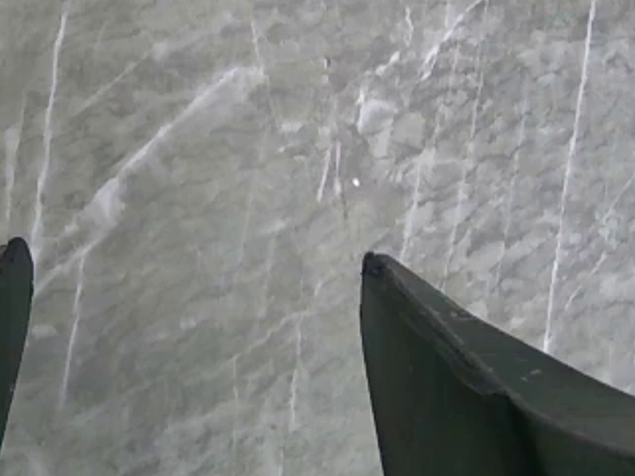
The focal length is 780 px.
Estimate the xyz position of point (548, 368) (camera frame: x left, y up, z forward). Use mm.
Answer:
(-27, -15, 96)

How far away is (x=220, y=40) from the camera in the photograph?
1.071 ft

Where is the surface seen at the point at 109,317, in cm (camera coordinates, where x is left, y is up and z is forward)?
(8.2, -3.1, 30.2)

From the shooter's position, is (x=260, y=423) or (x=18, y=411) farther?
(x=260, y=423)

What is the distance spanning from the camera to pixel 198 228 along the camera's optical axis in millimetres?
322

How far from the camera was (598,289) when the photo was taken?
462 mm

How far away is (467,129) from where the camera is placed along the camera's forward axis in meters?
0.406

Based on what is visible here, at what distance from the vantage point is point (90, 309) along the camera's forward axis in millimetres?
297

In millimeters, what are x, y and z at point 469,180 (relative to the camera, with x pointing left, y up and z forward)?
(-77, 30, 406)

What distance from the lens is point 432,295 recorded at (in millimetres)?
123

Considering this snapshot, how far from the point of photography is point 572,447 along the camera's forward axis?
67 millimetres

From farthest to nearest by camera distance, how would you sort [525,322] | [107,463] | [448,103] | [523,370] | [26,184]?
[525,322]
[448,103]
[107,463]
[26,184]
[523,370]

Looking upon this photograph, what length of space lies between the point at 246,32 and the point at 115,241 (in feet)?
0.357

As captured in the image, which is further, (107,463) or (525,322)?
(525,322)

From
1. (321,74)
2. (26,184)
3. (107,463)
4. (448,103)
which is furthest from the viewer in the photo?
(448,103)

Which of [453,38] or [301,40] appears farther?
[453,38]

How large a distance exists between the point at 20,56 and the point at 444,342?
23.4 centimetres

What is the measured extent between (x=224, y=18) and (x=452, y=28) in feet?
0.431

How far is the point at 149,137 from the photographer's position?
1.014 ft

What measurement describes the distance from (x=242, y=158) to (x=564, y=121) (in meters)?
0.206

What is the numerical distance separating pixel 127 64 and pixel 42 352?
0.118 metres

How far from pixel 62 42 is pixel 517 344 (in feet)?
0.788

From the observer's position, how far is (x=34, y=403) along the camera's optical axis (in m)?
0.286
